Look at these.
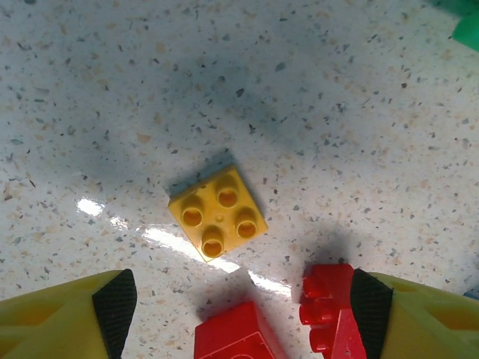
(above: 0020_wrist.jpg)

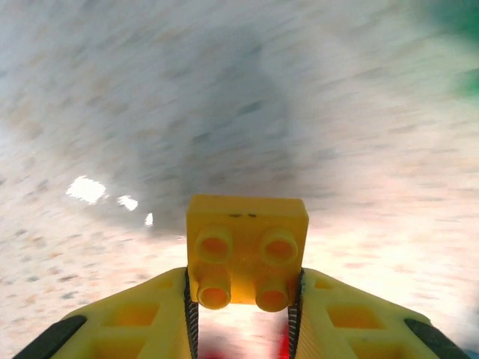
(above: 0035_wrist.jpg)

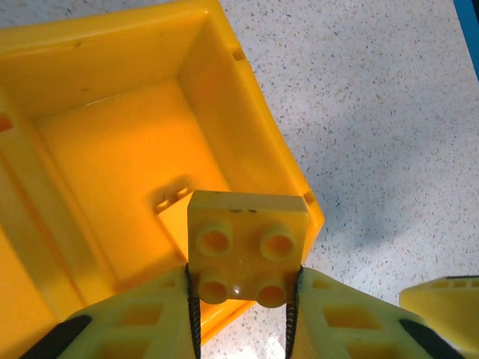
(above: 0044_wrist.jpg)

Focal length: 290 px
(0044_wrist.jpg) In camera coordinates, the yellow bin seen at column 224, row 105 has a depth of 6.9 inches.
